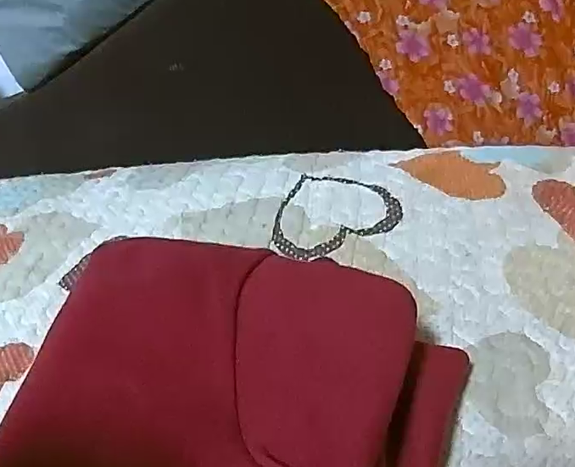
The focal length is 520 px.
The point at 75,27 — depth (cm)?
roughly 56.9 cm
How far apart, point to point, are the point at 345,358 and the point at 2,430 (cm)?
roughly 16.1 cm
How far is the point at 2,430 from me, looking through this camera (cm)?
roughly 20.4 cm
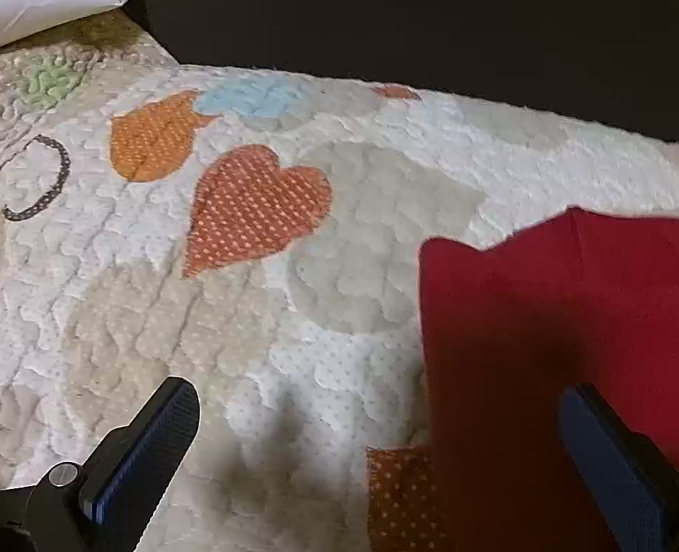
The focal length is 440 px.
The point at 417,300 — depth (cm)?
roughly 19.8 cm
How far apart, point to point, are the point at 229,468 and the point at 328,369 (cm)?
roughly 5.8 cm
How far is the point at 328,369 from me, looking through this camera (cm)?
roughly 18.0 cm
